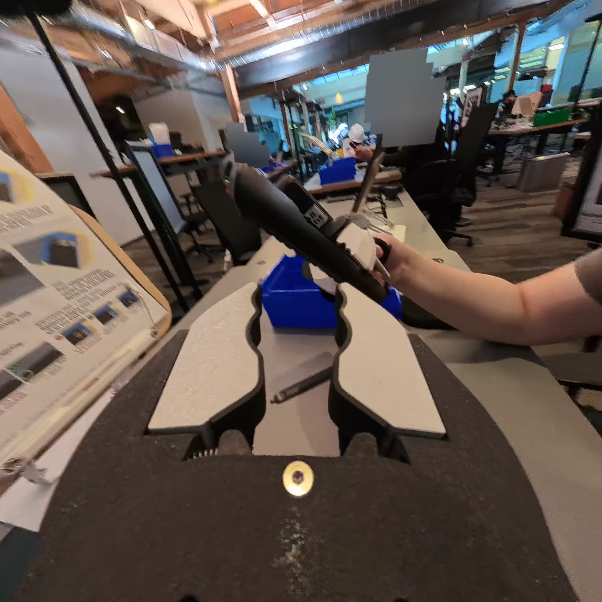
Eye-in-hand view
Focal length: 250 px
The spot at pixel 347,232 and the thin dark strip at 303,384 sit about 27 cm from each other.
Of the blue bin at 298,304 and the thin dark strip at 303,384, the one with the larger depth is the blue bin.
The camera is separated from the spot at pixel 124,541 by 4 cm.
Of the table at 488,377 and the spot at pixel 520,39, the camera is closer to the table at 488,377.
The camera sees the spot at pixel 549,190 at a depth of 329 cm.
The spot at pixel 272,20 is at a depth of 458 cm.
